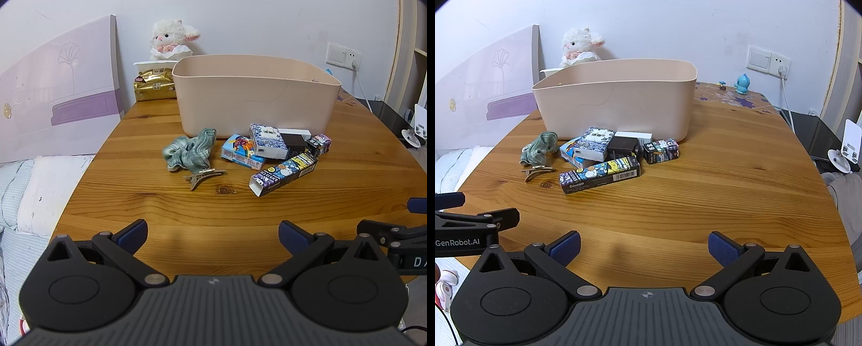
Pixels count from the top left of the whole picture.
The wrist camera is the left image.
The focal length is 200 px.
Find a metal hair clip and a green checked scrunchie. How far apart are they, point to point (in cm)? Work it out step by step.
Metal hair clip: at (204, 176), depth: about 26.9 cm
Green checked scrunchie: at (191, 151), depth: about 26.7 cm
Gap across the image: about 3.9 cm
Depth gap = 26.9 - 26.7 = 0.2 cm
Total distance = sqrt(gap across the image^2 + depth gap^2) = sqrt(3.9^2 + 0.2^2) = 3.9 cm
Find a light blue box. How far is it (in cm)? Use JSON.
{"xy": [242, 153], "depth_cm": 28.6}
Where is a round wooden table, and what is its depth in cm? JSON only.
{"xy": [214, 208], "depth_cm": 24.3}
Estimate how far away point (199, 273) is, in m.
0.182
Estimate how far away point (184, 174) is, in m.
0.288
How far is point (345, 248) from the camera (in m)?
0.077
